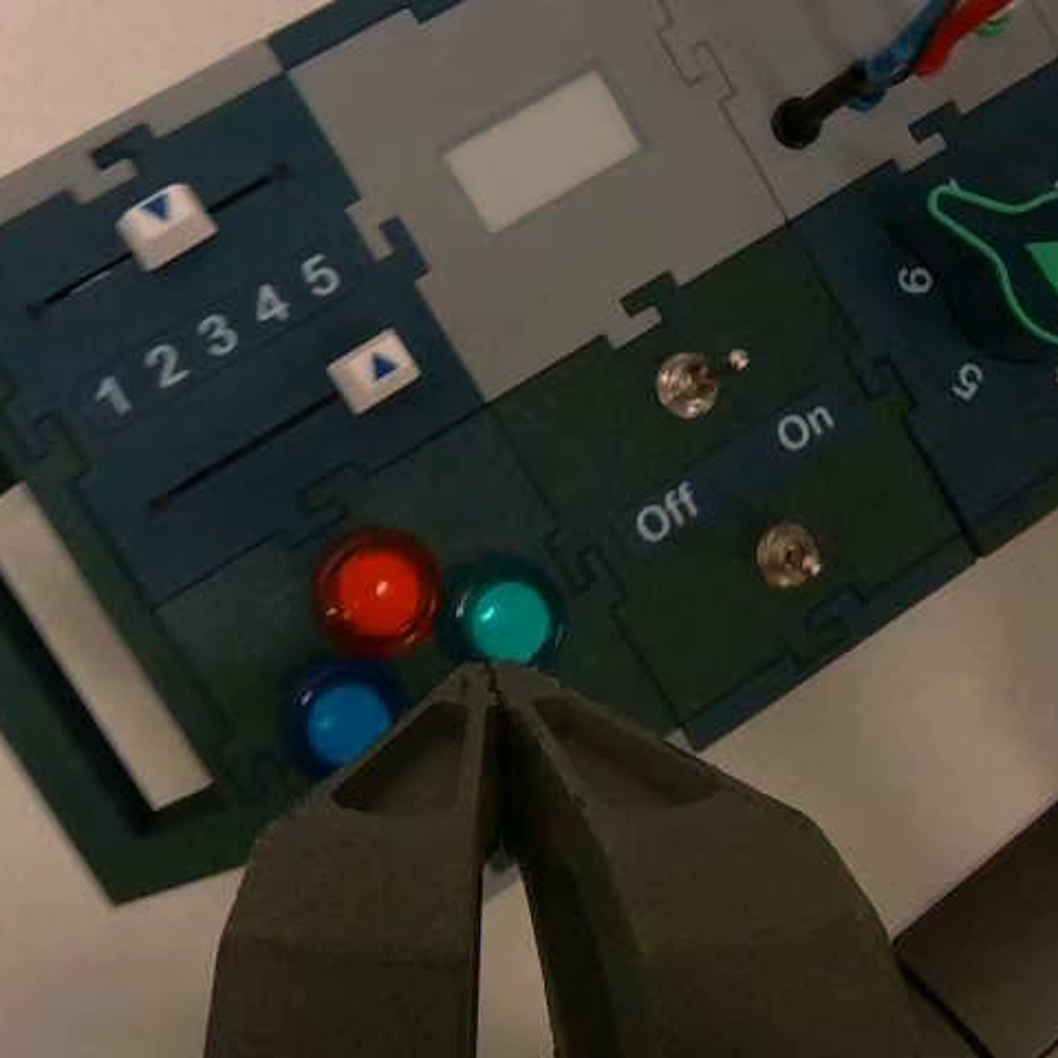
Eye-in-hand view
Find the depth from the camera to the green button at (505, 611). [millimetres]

The green button at (505, 611) sits about 240 mm away.

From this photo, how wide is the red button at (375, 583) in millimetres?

Probably around 31 mm.

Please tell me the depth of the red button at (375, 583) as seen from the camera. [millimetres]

It's 237 mm away.

